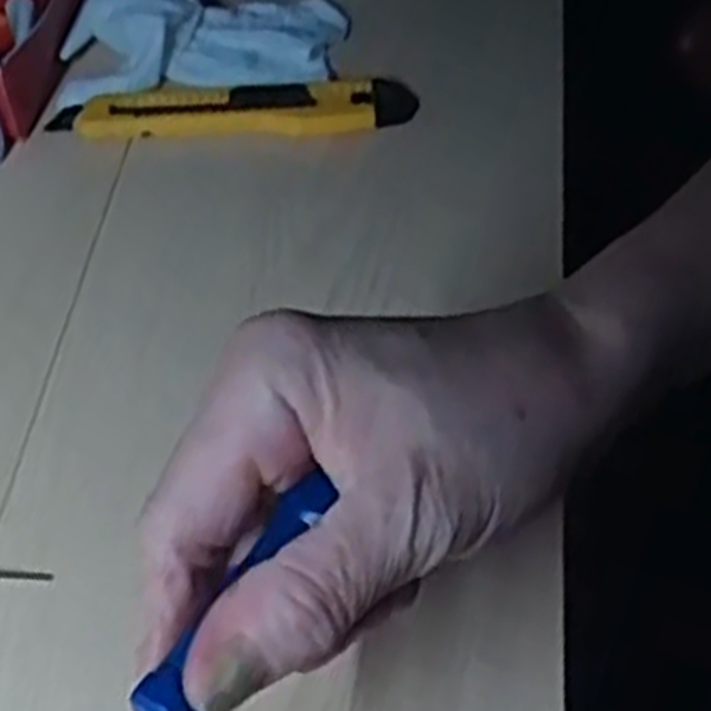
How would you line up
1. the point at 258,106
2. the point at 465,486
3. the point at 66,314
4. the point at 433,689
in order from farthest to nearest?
the point at 258,106, the point at 66,314, the point at 433,689, the point at 465,486

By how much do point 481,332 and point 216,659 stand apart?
100 mm

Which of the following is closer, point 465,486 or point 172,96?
point 465,486

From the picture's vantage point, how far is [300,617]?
25.9cm

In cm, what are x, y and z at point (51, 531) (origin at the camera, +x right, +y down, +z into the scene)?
(-10.5, 6.1, 41.6)

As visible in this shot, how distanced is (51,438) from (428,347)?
8.04 inches

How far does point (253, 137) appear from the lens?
537mm

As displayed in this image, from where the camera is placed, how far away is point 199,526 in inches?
10.73

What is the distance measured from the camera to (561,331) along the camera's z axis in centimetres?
29.9

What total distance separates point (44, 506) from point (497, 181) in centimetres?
23.0

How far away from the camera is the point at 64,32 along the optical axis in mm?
557

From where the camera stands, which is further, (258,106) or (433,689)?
(258,106)

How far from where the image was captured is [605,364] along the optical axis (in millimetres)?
297

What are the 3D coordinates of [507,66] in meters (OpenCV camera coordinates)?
(0.069, -0.131, 0.541)

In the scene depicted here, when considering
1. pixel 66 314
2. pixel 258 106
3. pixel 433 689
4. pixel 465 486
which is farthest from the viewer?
pixel 258 106

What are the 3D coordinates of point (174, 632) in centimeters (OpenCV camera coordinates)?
(-4.1, 6.3, 27.4)

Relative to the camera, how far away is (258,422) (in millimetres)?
275

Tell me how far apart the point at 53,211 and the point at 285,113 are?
4.44 inches

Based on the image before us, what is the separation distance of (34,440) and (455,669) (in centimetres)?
17.2

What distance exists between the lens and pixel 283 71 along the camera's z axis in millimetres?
552

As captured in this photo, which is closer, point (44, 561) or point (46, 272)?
point (44, 561)

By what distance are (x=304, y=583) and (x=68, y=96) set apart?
351mm

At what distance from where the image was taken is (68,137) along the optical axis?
0.525 m
